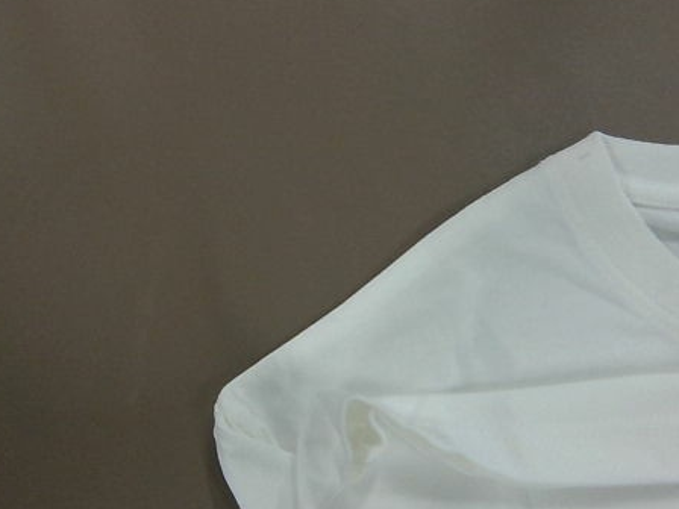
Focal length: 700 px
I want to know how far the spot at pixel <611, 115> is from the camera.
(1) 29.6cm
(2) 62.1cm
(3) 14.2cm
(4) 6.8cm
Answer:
(1)
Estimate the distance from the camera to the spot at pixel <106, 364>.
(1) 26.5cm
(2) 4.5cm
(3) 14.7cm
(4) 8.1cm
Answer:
(1)
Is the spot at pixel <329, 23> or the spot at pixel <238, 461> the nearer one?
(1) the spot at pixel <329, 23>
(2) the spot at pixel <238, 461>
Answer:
(2)
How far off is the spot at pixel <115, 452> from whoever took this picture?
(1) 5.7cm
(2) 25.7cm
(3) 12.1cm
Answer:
(2)
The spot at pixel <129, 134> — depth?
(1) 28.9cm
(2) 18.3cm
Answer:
(1)
